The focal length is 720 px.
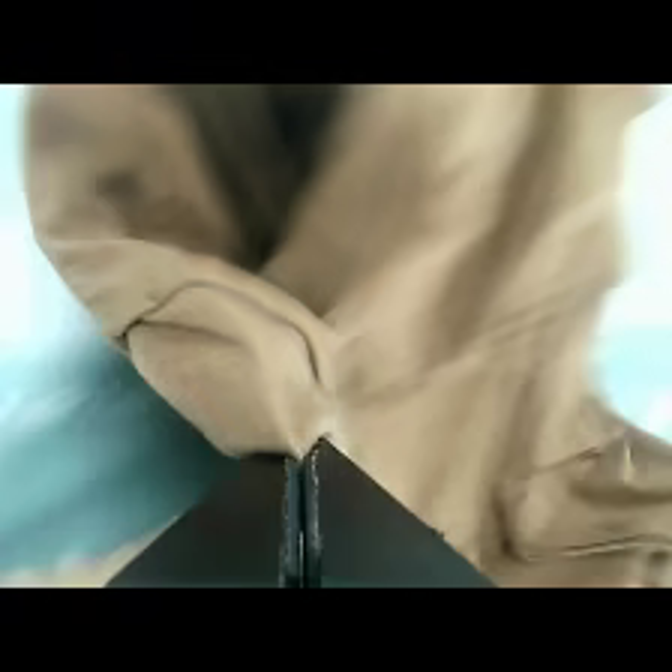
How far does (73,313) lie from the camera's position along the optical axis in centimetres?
24.3

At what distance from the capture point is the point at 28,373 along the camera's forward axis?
0.781 ft

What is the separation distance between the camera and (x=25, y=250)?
0.742 feet

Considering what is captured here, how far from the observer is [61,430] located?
25.1 centimetres

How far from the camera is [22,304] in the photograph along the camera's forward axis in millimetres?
231

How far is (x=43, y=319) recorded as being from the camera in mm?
236

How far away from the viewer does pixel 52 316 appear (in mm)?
238
